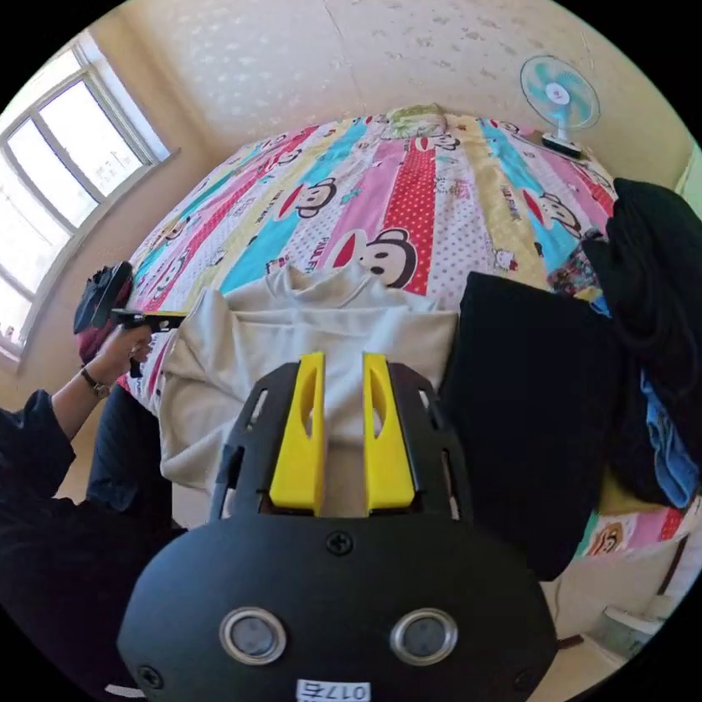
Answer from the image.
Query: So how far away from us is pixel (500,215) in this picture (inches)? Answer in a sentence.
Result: Along the camera's viewing axis, pixel (500,215) is 18.0 inches out.
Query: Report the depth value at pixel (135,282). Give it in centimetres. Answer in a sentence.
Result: The depth of pixel (135,282) is 76.6 centimetres.
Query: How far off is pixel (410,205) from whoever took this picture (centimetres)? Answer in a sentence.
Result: Pixel (410,205) sits 52.9 centimetres from the camera.
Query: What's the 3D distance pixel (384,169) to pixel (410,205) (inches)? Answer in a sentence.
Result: The segment joining pixel (384,169) and pixel (410,205) has a length of 11.3 inches.
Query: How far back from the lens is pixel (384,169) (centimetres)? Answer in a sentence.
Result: Along the camera's viewing axis, pixel (384,169) is 66.9 centimetres out.
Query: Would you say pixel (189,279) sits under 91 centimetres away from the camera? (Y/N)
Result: Y
